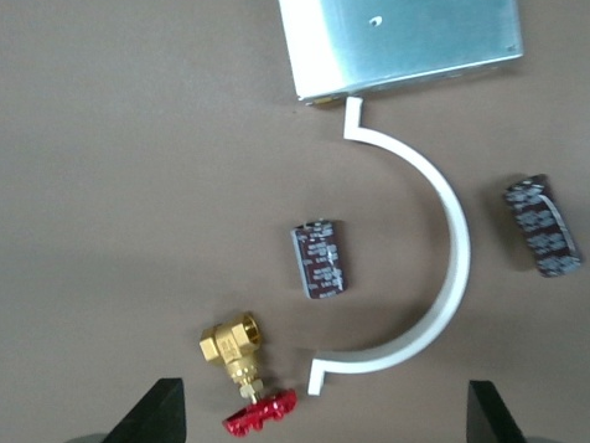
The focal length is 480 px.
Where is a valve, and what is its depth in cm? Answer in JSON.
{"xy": [243, 372], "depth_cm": 32.2}
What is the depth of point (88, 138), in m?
0.323
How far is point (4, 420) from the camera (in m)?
0.359
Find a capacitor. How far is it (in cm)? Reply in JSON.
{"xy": [322, 261], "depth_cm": 30.7}
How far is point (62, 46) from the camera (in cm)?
31.4
